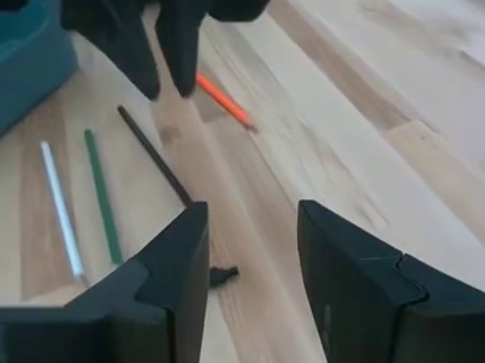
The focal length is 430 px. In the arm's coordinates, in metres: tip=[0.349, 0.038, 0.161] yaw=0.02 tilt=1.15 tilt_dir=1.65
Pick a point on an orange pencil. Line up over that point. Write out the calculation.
Orange pencil: pixel (206, 86)
Where the gripper would land: below the picture
Error right in the picture ≈ -0.044 m
Error up in the picture ≈ 0.289 m
Picture right, in the arm's axes = (cos(yaw), sin(yaw)) = (cos(0.02), sin(0.02)) = (1.000, 0.020)
Picture up, in the arm's axes = (-sin(yaw), cos(yaw)) = (-0.020, 1.000)
Move = error right * picture right + error up * picture up = -0.044 * (1.000, 0.020) + 0.289 * (-0.020, 1.000) = (-0.050, 0.288) m
Goal = tip + move = (0.349, 0.038) + (-0.050, 0.288) = (0.299, 0.326) m
Distance to move = sqrt((-0.050)^2 + 0.288^2) = 0.292 m
Lined up to begin with (within 0.02 m)? 0.292 >= 0.02, so no
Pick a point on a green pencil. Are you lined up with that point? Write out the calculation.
Green pencil: pixel (107, 213)
Where the gripper would land: below the picture
Error right in the picture ≈ -0.124 m
Error up in the picture ≈ 0.141 m
Picture right, in the arm's axes = (cos(yaw), sin(yaw)) = (cos(0.02), sin(0.02)) = (1.000, 0.020)
Picture up, in the arm's axes = (-sin(yaw), cos(yaw)) = (-0.020, 1.000)
Move = error right * picture right + error up * picture up = -0.124 * (1.000, 0.020) + 0.141 * (-0.020, 1.000) = (-0.127, 0.139) m
Goal = tip + move = (0.349, 0.038) + (-0.127, 0.139) = (0.222, 0.177) m
Distance to move = sqrt((-0.127)^2 + 0.139^2) = 0.188 m
Lined up (within 0.02 m)? 0.188 >= 0.02, so no
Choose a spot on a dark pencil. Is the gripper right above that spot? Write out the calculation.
Dark pencil: pixel (165, 170)
Where the gripper would land: below the picture
Error right in the picture ≈ -0.078 m
Error up in the picture ≈ 0.180 m
Picture right, in the arm's axes = (cos(yaw), sin(yaw)) = (cos(0.02), sin(0.02)) = (1.000, 0.020)
Picture up, in the arm's axes = (-sin(yaw), cos(yaw)) = (-0.020, 1.000)
Move = error right * picture right + error up * picture up = -0.078 * (1.000, 0.020) + 0.180 * (-0.020, 1.000) = (-0.082, 0.178) m
Goal = tip + move = (0.349, 0.038) + (-0.082, 0.178) = (0.267, 0.216) m
Distance to move = sqrt((-0.082)^2 + 0.178^2) = 0.196 m
Lined up (within 0.02 m)? 0.196 >= 0.02, so no
